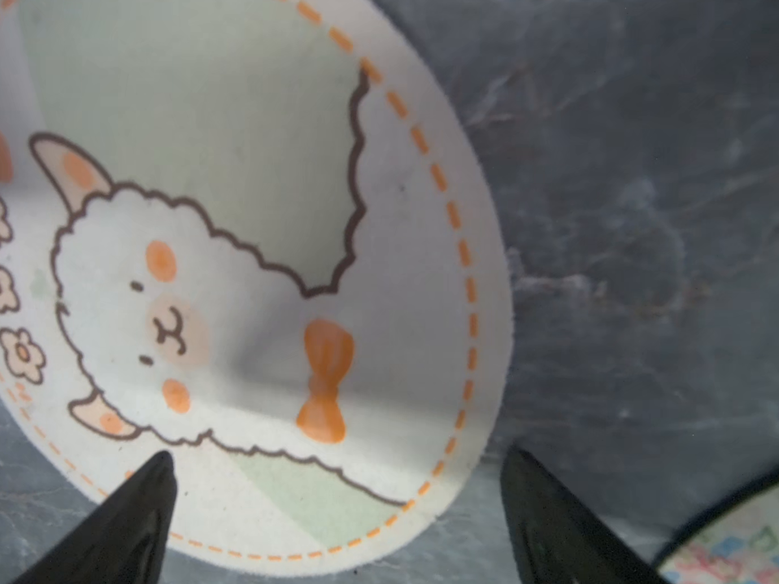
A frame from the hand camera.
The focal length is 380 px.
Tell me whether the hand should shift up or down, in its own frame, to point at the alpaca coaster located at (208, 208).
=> up
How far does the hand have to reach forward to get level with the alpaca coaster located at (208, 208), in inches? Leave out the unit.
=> 1.2
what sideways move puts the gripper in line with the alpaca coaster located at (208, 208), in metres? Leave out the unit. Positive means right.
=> -0.033
